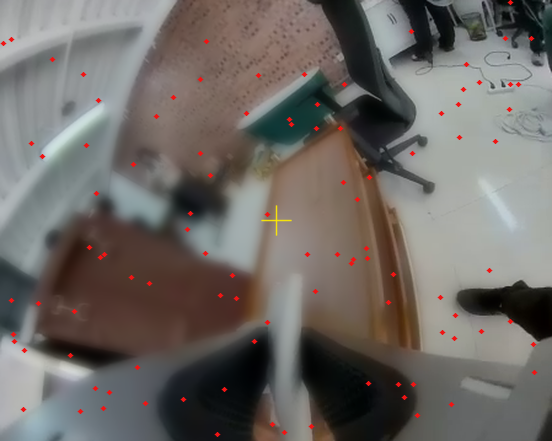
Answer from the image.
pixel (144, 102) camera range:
254.3 cm.
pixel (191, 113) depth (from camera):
274.9 cm.
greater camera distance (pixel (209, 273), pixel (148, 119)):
Pixel (148, 119).
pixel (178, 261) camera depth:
38.6 cm.
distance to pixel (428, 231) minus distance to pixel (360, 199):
40.9 cm.
